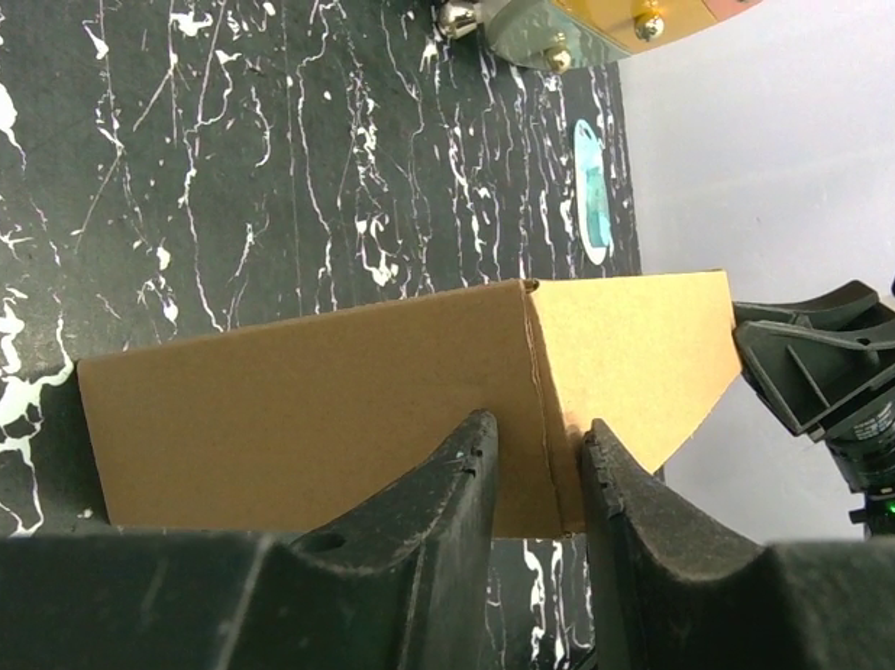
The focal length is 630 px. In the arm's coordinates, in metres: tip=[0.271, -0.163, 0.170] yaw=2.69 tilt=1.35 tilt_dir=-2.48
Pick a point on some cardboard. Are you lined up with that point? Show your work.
Cardboard: pixel (262, 423)
Going straight down, the gripper lands at: (533, 427)
Gap right in the picture ≈ -0.008 m
Gap up in the picture ≈ 0.004 m
Picture right, in the arm's axes = (cos(yaw), sin(yaw)) = (cos(2.69), sin(2.69)) = (-0.900, 0.436)
Picture up, in the arm's axes = (-sin(yaw), cos(yaw)) = (-0.436, -0.900)
Move = gap right × picture right + gap up × picture up = -0.008 × (-0.900, 0.436) + 0.004 × (-0.436, -0.900) = (0.005, -0.007) m
Target = tip + move = (0.271, -0.163) + (0.005, -0.007) = (0.276, -0.170) m
Distance to move = √(0.005² + (-0.007)²) = 0.009 m
Lined up (within 0.02 m)? 0.009 < 0.02, so yes
